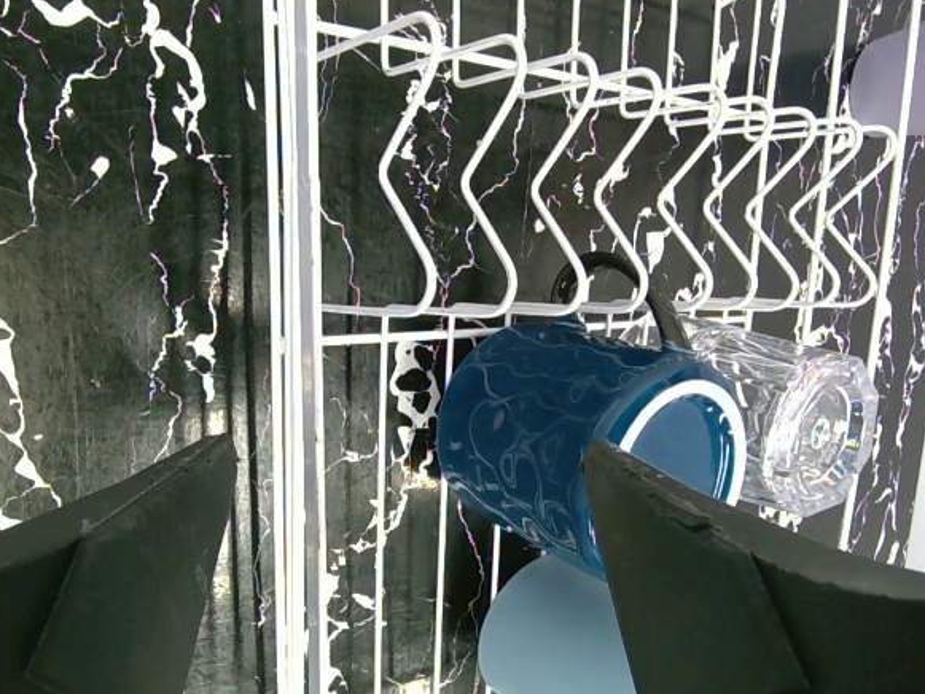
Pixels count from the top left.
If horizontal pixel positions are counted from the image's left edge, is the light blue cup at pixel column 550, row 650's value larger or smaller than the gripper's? larger
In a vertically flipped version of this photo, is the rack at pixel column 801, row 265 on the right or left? right
